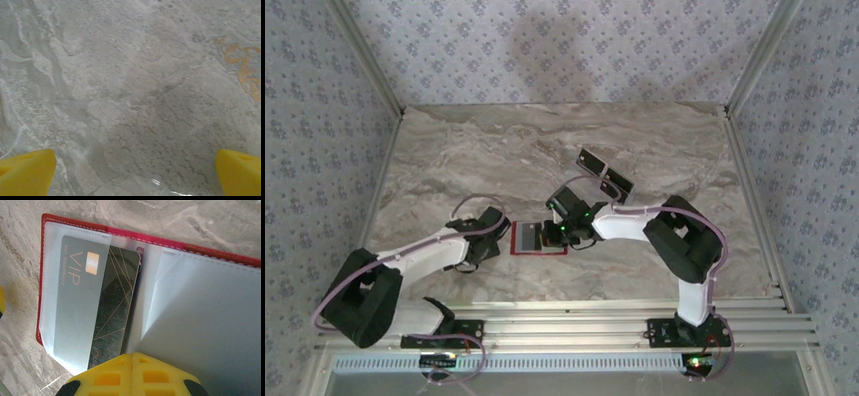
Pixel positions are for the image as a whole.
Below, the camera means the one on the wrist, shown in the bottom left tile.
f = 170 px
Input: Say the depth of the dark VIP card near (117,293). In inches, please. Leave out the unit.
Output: 3.6
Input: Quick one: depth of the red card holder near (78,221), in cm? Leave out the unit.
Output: 10.3
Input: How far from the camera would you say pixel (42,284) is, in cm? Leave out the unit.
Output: 13.0
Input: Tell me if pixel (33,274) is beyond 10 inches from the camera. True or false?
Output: false
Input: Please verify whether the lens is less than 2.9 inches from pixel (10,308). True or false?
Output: false
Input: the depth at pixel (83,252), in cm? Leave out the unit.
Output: 10.0
